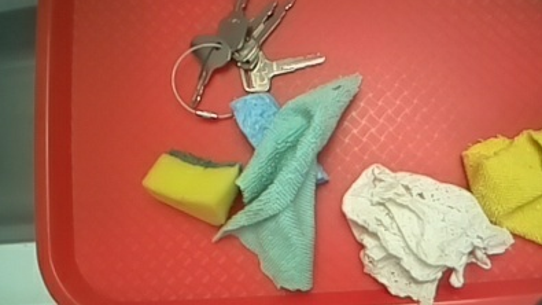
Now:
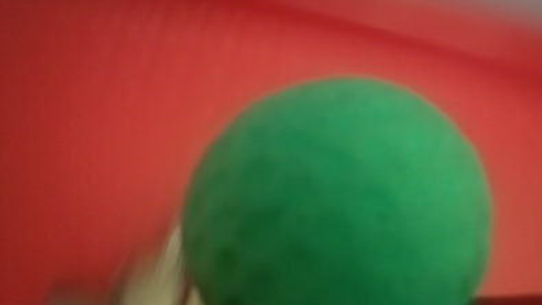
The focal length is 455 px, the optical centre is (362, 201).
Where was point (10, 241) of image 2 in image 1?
[194, 0]
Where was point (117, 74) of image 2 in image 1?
out of view
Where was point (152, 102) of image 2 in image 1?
out of view
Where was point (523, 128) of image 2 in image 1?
out of view
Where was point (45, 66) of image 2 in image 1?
out of view
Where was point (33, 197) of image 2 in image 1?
out of view
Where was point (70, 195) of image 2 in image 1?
out of view
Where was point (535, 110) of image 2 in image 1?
out of view
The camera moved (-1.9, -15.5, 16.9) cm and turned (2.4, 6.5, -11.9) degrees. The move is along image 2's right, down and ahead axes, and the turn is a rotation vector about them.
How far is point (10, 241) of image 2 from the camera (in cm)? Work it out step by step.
Same point in image 1: (194, 0)
Lens distortion: too large to triangulate
Estimated depth ≈ 11.7 cm
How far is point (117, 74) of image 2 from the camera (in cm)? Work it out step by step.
Same point in image 1: out of view, so can't triangulate
Estimated depth ≈ 12.6 cm
